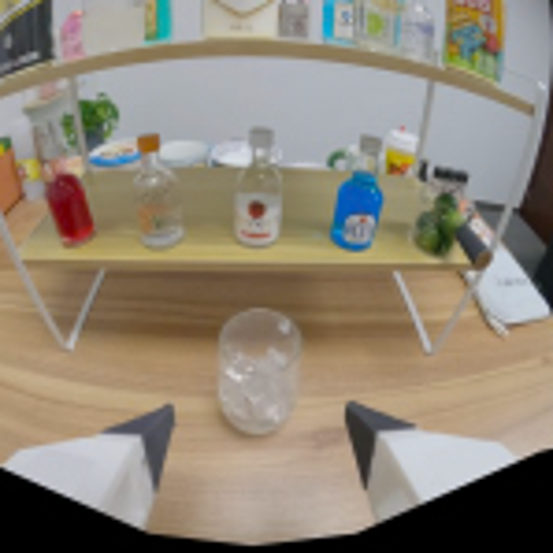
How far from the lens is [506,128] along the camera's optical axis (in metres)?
1.903

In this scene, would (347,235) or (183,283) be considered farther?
(183,283)

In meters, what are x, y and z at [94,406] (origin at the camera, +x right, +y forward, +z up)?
(-0.201, 0.304, -0.152)

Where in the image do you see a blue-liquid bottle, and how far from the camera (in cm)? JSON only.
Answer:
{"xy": [358, 205], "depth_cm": 25.5}

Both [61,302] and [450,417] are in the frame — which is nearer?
[450,417]

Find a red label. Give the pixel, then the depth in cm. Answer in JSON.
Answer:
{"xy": [257, 209], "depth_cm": 25.0}

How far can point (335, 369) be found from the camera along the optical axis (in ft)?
1.232

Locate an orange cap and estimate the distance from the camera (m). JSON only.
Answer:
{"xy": [150, 142], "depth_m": 0.216}

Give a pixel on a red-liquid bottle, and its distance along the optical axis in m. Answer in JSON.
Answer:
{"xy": [68, 202], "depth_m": 0.234}

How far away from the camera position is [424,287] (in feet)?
1.617

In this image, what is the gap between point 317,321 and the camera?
1.412 ft

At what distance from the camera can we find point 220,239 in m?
0.286

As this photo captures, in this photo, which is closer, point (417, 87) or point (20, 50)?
point (20, 50)

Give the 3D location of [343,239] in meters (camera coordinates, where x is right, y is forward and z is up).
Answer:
(0.059, 0.278, 0.032)

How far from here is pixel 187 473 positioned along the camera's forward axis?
0.874 ft

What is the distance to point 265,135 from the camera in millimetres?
222

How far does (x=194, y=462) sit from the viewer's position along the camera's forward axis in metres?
0.277

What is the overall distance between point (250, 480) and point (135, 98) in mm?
2085

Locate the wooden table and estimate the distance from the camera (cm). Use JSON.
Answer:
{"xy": [5, 376], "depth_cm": 29.9}

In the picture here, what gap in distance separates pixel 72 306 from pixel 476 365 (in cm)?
58.5

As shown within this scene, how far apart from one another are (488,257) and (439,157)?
230.9 cm

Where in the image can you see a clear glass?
[257, 369]

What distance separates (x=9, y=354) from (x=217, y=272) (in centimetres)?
34.3
